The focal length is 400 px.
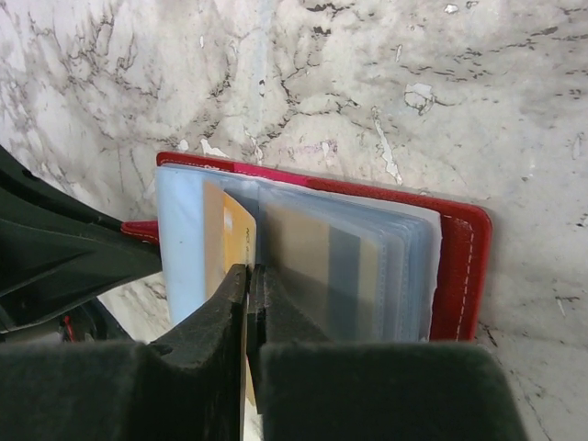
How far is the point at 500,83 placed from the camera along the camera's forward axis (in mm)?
94

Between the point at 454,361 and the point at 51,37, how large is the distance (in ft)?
1.10

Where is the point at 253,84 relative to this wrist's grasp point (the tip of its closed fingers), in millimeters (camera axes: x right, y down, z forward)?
(0, -70, 0)

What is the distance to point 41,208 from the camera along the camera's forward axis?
0.606 ft

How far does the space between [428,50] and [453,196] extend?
3.8 centimetres

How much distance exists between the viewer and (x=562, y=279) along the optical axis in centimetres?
9.5

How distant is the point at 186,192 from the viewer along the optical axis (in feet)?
0.60

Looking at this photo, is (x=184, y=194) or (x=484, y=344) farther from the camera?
(x=184, y=194)

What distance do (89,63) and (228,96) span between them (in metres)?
0.14

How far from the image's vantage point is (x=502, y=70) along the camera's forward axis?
0.307 feet

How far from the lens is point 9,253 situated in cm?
17.8

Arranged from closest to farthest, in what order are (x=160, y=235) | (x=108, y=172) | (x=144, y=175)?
(x=160, y=235)
(x=144, y=175)
(x=108, y=172)

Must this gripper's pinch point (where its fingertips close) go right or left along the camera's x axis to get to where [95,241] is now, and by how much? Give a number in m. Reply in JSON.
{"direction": "left", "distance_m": 0.082}

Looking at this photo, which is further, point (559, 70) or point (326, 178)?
point (326, 178)

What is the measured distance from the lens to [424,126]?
4.27 inches

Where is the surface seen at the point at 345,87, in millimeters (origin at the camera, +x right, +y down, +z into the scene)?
(16, -40, 122)

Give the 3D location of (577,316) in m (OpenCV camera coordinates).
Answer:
(0.065, 0.022, 0.095)

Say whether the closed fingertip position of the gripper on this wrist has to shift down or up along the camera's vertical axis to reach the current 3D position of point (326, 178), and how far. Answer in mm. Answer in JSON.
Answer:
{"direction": "up", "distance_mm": 33}

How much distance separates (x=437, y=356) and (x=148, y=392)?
0.03 m

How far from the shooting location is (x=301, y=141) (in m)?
0.14

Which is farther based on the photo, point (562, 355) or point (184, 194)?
point (184, 194)

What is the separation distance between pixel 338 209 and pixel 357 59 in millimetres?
45

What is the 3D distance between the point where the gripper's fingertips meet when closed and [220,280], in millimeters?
37

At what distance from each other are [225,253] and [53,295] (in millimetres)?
98

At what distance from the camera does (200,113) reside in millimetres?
175

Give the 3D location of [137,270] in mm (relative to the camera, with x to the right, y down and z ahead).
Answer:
(-82, 26, 205)

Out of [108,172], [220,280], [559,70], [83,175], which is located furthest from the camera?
[83,175]
